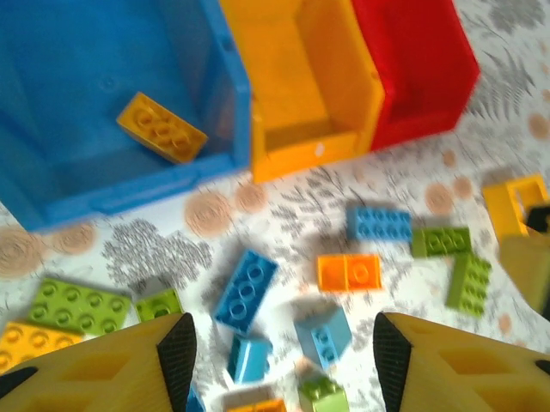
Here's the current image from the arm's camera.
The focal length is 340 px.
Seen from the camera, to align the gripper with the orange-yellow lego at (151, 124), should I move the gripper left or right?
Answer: left
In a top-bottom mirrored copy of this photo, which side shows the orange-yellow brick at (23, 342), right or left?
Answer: left
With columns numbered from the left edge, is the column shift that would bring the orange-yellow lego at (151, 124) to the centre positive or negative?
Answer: positive
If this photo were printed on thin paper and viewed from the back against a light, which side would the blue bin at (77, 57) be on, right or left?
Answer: right
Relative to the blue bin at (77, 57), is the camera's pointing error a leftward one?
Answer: no
